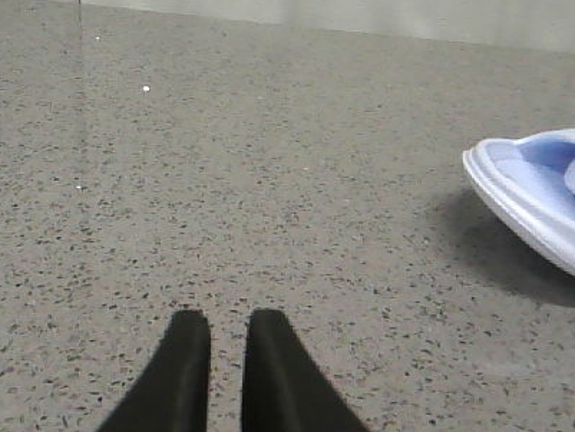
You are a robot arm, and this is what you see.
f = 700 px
Input: Figure out the depth difference between the spot at (26,187) and the closer spot at (13,391)
1: 5.7 cm
2: 19.0 cm
3: 10.4 cm
Output: 3
Input: In three-dimensional space, how far apart are the spot at (138,319) and the spot at (65,167)?
1: 12.1 cm
2: 21.1 cm
3: 7.0 cm
Output: 1
Input: Tell me how far it is between the spot at (13,391) and the spot at (558,346).
1: 32.5 cm
2: 18.6 cm
Output: 2
Input: Work out how far the spot at (558,346) is from the camera's viewpoint.
1: 14.7 cm
2: 26.6 cm
Output: 2
